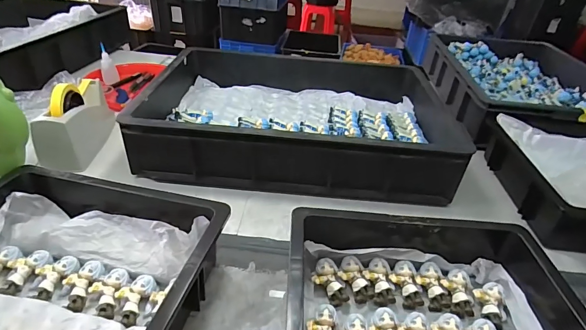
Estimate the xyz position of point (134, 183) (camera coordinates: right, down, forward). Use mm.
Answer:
(-275, 32, 608)

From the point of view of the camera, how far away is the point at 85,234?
1.466ft

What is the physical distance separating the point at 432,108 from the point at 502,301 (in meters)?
0.373

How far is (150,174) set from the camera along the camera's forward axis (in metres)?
0.609

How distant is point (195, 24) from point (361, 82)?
1738mm

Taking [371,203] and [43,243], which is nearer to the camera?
[43,243]

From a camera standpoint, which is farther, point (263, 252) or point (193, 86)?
point (193, 86)

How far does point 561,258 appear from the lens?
53.0 centimetres

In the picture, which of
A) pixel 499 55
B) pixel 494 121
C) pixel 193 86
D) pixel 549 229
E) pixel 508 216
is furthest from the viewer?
pixel 499 55

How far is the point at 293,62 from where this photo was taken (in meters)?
0.851

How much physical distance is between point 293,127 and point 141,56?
0.642m

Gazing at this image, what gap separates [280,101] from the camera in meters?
0.825

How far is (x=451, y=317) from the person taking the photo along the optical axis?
408 millimetres

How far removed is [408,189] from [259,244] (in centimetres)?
27.9

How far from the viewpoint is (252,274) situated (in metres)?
0.474

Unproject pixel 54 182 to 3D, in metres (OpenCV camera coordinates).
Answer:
(-0.338, 0.025, 0.495)

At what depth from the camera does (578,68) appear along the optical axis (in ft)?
2.970

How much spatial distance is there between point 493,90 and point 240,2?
161.1 cm

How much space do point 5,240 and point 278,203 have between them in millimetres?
376

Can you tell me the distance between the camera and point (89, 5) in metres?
1.097

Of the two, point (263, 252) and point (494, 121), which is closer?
point (263, 252)

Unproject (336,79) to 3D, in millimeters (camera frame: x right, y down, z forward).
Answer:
(109, -212, 872)

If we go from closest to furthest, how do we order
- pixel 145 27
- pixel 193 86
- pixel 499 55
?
pixel 193 86
pixel 499 55
pixel 145 27
